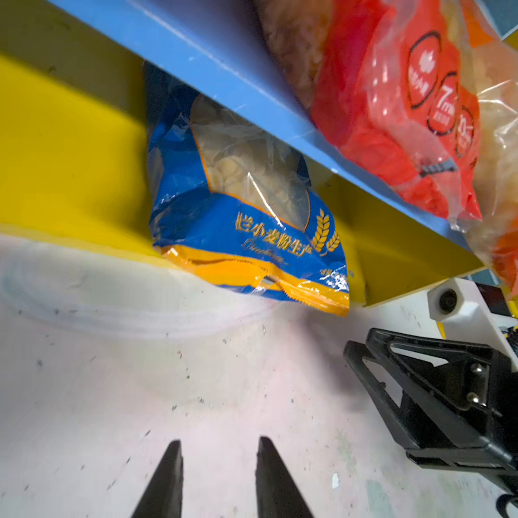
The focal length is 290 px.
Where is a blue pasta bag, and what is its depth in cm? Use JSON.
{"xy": [242, 223], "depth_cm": 19.3}
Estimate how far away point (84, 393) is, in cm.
17.1
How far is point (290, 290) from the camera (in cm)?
22.0
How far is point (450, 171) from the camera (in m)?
0.129
